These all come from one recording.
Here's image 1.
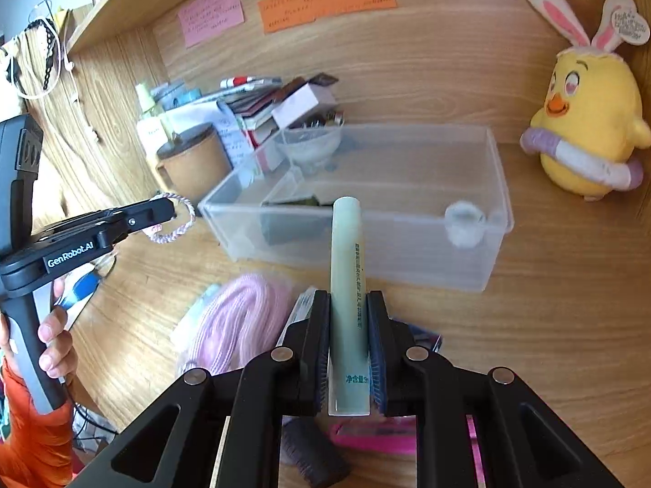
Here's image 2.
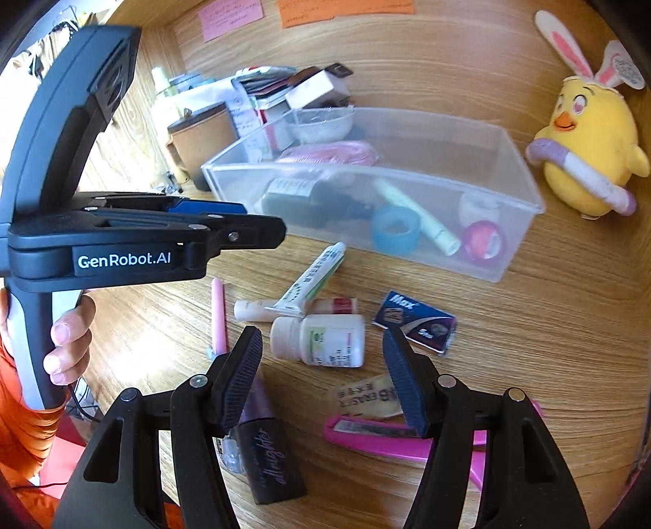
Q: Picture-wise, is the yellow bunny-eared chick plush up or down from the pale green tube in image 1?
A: Up.
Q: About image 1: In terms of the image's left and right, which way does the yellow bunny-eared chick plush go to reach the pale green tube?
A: Left.
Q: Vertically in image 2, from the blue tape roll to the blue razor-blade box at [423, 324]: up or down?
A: Down.
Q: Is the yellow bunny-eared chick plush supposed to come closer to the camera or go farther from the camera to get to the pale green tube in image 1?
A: Closer.
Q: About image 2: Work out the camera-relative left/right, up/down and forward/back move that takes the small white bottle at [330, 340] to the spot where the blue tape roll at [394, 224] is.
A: Right 1.7 inches, then up 2.6 inches, then forward 1.5 inches.
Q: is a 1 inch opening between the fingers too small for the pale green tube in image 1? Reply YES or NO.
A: NO.
